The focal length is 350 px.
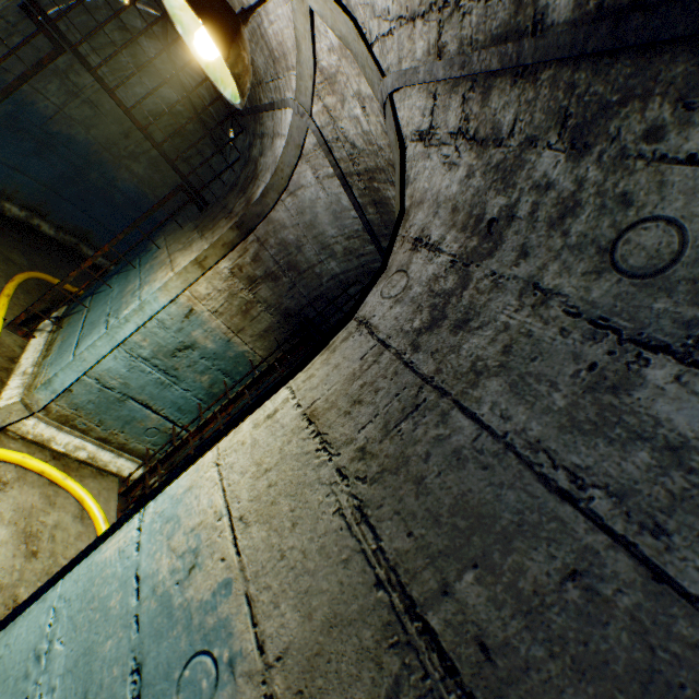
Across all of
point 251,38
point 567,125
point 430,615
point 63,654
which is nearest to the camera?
point 430,615

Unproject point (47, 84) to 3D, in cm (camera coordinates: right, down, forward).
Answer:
(-326, -286, 377)

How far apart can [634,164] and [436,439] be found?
0.70 metres

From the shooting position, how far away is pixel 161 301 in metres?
2.66

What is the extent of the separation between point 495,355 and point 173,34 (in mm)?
4473

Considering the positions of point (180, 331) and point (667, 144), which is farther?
point (180, 331)

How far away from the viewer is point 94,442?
289 cm

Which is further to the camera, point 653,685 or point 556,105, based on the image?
point 556,105

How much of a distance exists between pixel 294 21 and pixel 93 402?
9.42 ft

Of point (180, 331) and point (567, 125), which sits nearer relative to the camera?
point (567, 125)

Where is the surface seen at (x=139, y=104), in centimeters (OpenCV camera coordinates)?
(-175, -204, 290)

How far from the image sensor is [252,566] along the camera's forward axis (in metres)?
0.86

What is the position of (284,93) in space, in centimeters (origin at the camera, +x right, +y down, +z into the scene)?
(-42, -165, 225)

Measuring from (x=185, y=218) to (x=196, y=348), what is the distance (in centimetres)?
168

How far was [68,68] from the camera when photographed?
149 inches

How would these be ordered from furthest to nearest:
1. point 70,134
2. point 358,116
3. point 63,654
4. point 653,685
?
point 70,134 → point 358,116 → point 63,654 → point 653,685

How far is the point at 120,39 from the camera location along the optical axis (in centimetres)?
375

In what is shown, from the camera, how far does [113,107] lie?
471cm

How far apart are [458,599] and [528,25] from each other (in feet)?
4.14

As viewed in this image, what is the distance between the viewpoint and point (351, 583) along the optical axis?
2.38ft

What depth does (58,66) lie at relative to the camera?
3.63 m

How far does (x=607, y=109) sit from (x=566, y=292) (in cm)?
38

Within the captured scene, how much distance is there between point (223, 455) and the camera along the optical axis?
1.16 metres
